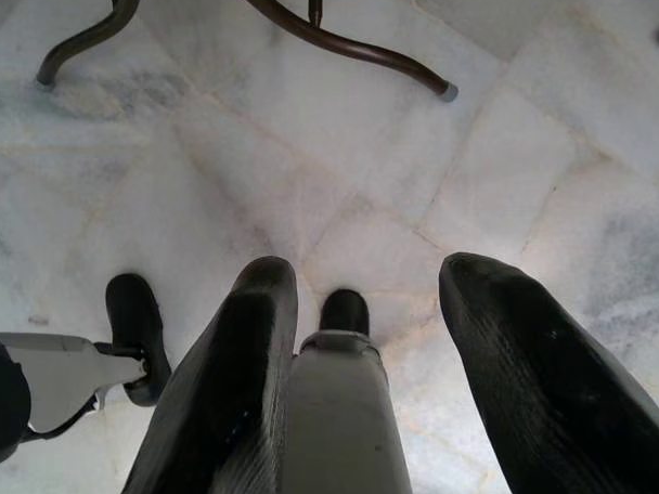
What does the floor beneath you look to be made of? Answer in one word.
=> Marble
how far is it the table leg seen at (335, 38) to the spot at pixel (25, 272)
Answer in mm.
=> 578
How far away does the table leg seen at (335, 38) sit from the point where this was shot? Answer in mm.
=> 540
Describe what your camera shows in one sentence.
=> Two black gripper fingers reach over a pale, veined stone floor, with pale grey legs on black feet below and dark brown curved furniture legs at the top.
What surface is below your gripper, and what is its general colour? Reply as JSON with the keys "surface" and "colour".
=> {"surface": "floor", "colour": "pale grey-white"}
